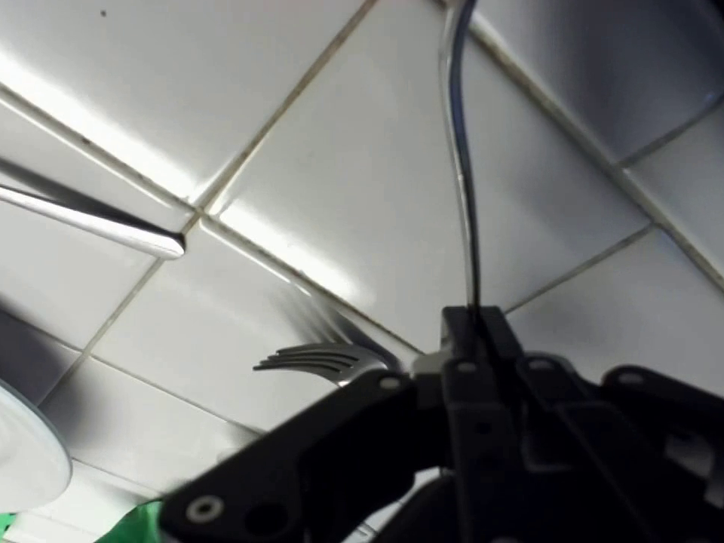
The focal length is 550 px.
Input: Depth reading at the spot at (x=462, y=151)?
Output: 0.160 metres
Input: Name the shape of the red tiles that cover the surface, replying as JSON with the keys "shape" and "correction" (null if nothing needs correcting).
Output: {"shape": "rectangular", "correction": "The tiles are white, not red."}
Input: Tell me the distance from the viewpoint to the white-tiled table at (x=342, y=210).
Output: 0.182 metres
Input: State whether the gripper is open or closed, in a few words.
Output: Closed on a thin metal object
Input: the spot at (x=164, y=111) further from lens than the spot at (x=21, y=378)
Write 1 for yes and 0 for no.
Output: 0
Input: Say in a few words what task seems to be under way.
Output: Picking up or placing cutlery
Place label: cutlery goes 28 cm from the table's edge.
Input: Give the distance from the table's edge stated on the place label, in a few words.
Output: 28 cm
